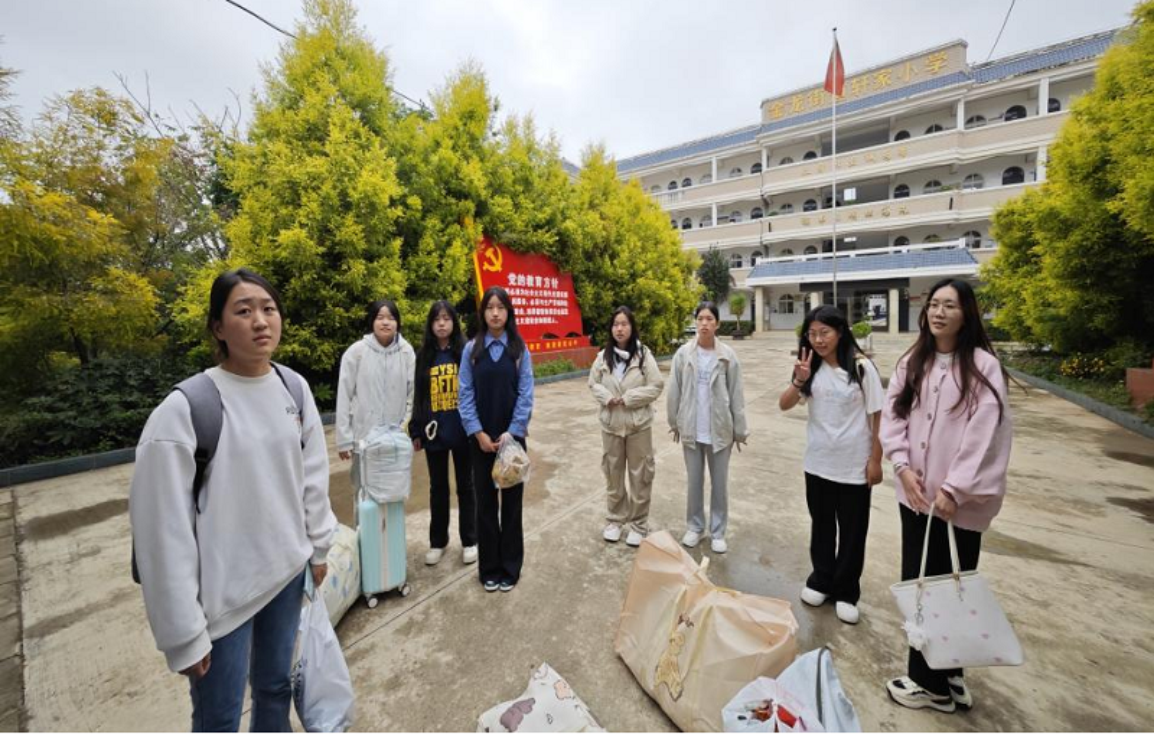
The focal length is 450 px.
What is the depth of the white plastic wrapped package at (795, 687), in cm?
126.5
